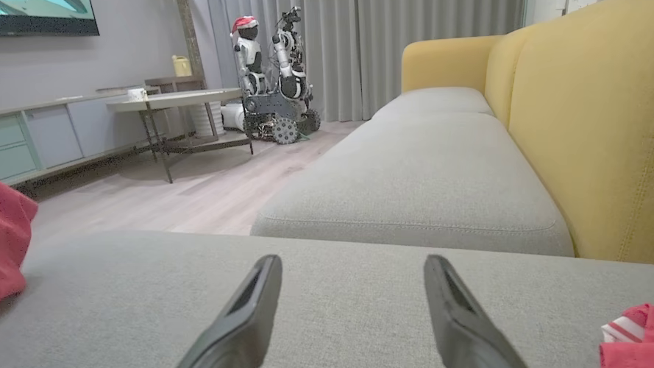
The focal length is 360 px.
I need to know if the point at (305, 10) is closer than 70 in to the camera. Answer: No.
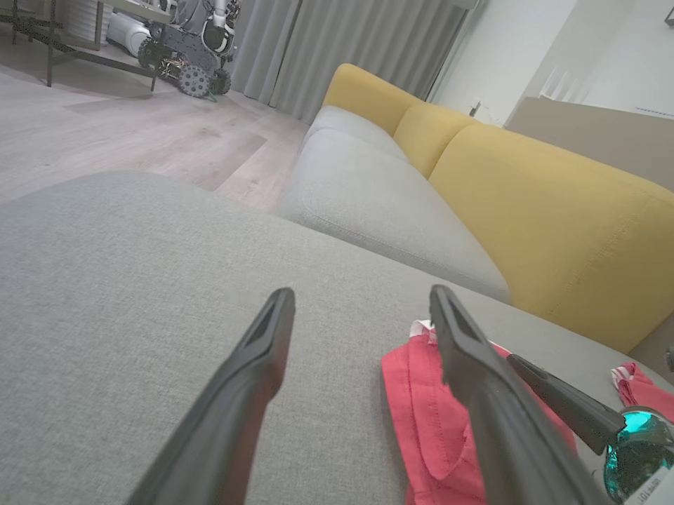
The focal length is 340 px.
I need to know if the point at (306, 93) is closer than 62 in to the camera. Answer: No.
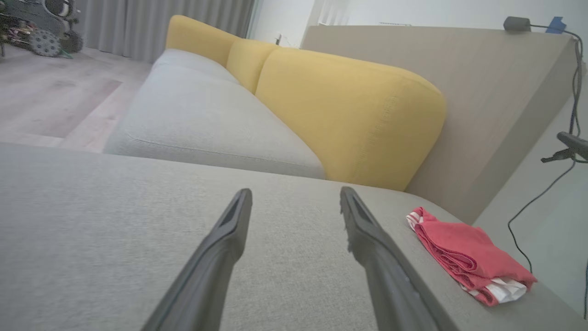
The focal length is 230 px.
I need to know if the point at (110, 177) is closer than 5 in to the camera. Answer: No.
